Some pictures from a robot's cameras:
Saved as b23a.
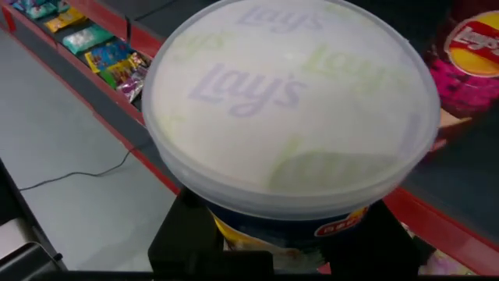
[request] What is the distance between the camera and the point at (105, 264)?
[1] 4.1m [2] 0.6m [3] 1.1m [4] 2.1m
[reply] 3
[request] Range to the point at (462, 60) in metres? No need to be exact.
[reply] 0.2m
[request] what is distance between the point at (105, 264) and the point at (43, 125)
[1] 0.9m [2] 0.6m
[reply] 1
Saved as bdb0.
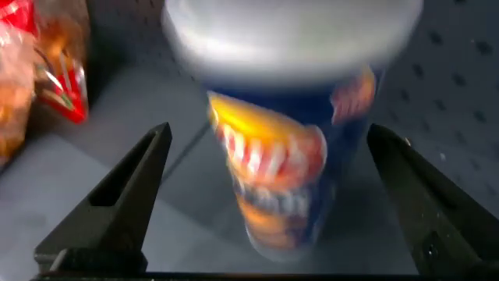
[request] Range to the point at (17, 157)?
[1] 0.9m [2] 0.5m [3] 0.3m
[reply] 3
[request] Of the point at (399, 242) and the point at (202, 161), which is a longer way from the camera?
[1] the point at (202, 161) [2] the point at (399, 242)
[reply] 1
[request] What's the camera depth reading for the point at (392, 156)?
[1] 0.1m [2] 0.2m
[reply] 1
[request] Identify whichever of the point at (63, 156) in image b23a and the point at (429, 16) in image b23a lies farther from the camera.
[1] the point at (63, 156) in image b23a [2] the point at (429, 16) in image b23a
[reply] 1
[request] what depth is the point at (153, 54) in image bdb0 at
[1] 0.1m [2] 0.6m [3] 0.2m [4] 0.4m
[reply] 4
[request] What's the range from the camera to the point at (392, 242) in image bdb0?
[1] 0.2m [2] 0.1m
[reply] 1
